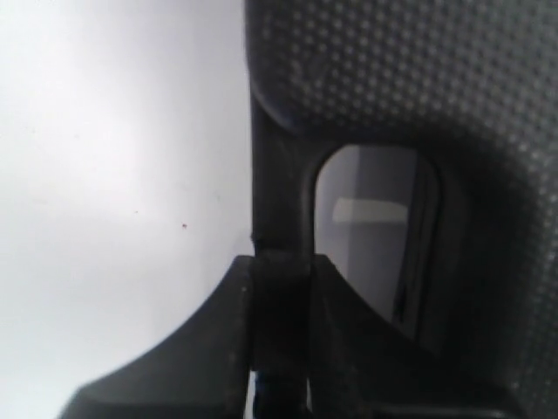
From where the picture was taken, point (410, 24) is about 6.1 centimetres away.
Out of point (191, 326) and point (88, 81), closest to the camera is point (191, 326).
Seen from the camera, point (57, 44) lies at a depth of 12.7 centimetres.
